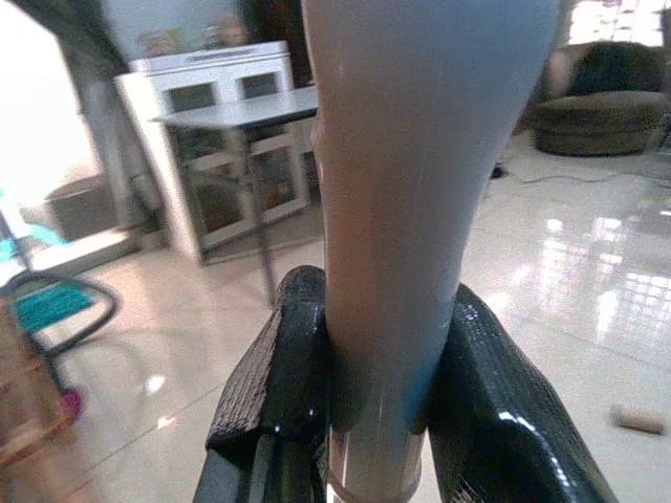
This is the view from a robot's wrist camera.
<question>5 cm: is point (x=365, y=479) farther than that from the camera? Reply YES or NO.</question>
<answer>YES.</answer>
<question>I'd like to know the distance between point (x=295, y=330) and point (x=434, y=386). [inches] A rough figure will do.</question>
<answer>~1 in</answer>
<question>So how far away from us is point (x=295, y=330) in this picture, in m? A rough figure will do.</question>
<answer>About 0.06 m.</answer>
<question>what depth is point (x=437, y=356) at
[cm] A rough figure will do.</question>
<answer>7 cm, roughly.</answer>
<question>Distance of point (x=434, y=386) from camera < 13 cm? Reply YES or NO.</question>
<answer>YES.</answer>
